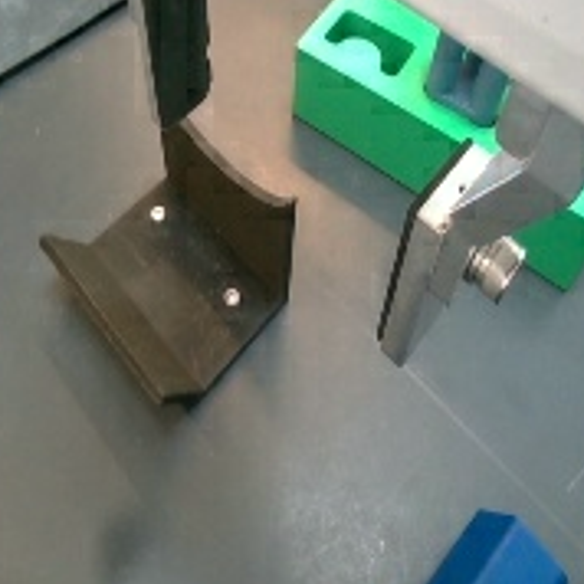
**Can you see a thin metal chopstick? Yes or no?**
no

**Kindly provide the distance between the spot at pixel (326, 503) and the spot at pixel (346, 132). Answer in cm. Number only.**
21.8

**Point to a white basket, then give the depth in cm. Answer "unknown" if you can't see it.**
unknown

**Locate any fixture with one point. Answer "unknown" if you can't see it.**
(175, 290)

